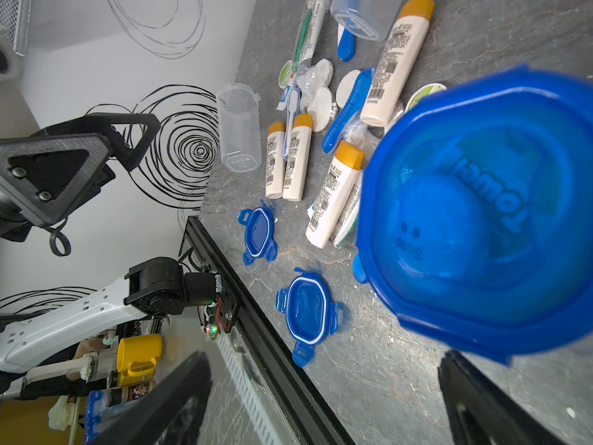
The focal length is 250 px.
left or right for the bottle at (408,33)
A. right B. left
A
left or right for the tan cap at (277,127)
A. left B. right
A
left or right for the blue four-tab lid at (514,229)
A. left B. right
B
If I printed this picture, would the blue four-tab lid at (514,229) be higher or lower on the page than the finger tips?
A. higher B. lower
A
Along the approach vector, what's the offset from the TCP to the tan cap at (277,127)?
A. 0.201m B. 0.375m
B
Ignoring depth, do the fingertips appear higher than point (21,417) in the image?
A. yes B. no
A
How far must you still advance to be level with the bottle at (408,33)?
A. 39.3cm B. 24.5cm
B
